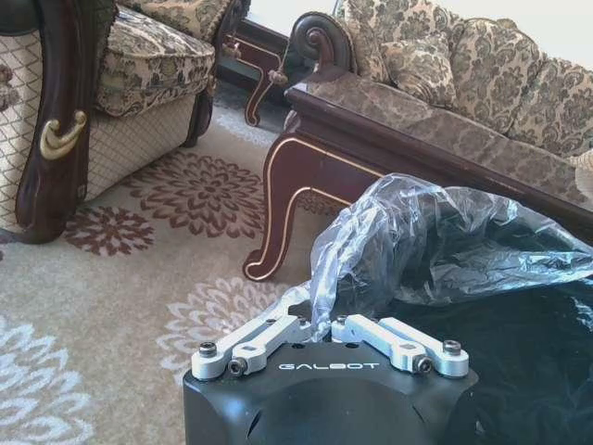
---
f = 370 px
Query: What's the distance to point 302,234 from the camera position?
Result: around 1272 millimeters
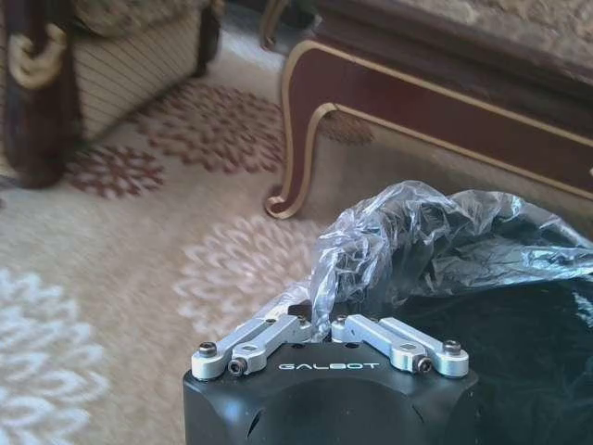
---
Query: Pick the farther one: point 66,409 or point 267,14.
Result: point 267,14
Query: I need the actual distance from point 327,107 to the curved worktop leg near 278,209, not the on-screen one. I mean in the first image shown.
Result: around 271 millimeters
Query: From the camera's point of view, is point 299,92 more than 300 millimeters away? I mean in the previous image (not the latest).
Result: yes
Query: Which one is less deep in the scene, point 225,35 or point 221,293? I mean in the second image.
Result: point 221,293
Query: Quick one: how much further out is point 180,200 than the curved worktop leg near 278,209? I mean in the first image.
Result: around 304 millimeters
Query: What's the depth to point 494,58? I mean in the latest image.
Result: around 574 millimeters
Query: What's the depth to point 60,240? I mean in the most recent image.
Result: around 675 millimeters
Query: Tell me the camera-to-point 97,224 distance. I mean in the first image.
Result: around 946 millimeters
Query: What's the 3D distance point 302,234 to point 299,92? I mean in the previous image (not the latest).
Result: around 630 millimeters
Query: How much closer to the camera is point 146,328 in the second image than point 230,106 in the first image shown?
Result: 1630 millimeters
